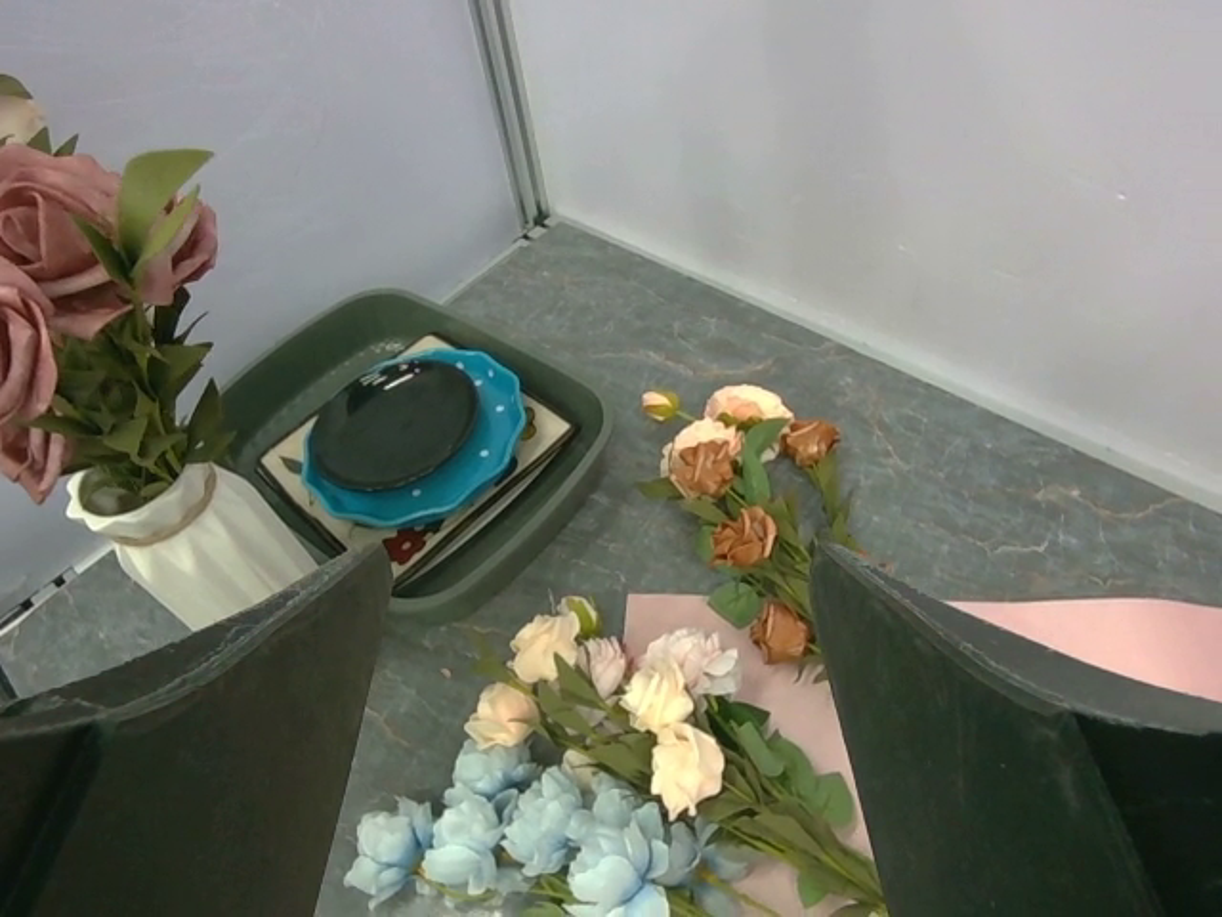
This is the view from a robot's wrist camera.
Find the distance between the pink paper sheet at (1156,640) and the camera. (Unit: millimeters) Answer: Looks like 505 mm.
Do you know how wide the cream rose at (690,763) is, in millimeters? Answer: Maybe 37 mm.
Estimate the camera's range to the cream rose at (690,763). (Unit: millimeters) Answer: Depth: 401 mm.
